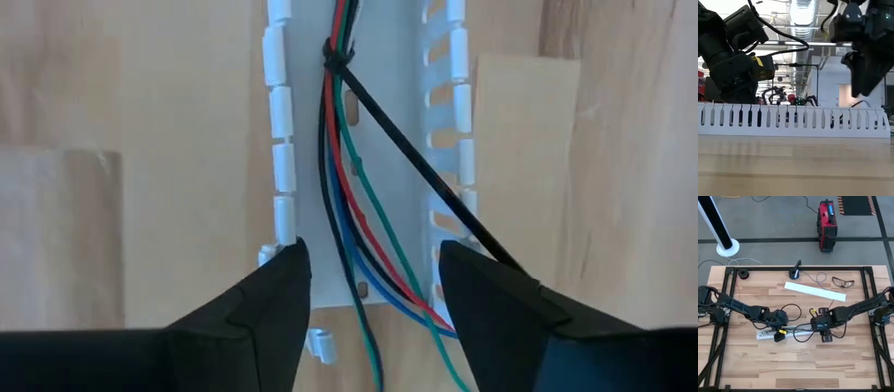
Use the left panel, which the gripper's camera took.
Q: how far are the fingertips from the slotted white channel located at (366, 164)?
about 4.4 cm

